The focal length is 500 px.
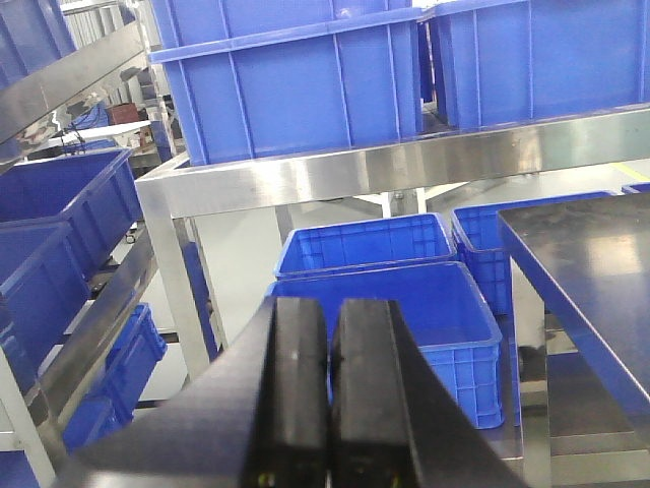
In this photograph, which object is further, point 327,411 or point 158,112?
point 158,112

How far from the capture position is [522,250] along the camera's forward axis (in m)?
0.526

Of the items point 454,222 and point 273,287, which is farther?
point 454,222

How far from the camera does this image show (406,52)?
0.616m

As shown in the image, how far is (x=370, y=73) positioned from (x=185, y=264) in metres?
0.345

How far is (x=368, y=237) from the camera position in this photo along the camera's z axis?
1.390 m

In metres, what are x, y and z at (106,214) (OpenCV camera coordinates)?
(-0.474, -0.020, 1.136)

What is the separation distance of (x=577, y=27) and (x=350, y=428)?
67.6 centimetres

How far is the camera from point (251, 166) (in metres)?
0.621

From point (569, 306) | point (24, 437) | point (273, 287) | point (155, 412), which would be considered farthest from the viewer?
point (273, 287)

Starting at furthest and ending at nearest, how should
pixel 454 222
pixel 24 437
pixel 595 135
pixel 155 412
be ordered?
1. pixel 454 222
2. pixel 24 437
3. pixel 595 135
4. pixel 155 412

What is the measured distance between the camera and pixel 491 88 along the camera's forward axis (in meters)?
0.641

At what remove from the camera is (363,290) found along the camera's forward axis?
42.65 inches

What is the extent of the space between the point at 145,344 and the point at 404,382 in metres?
1.311

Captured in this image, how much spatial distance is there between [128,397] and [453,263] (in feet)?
2.649

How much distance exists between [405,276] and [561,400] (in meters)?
0.366

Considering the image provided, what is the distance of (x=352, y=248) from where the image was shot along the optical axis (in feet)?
4.575

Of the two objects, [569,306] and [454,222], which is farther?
[454,222]

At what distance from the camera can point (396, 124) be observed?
64.1 centimetres

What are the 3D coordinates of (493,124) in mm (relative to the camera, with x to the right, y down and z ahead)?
(230, -128, 655)

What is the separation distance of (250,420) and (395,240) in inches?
52.99

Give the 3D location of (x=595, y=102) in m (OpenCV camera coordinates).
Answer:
(0.353, -0.153, 0.639)

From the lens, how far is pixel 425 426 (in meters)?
0.074
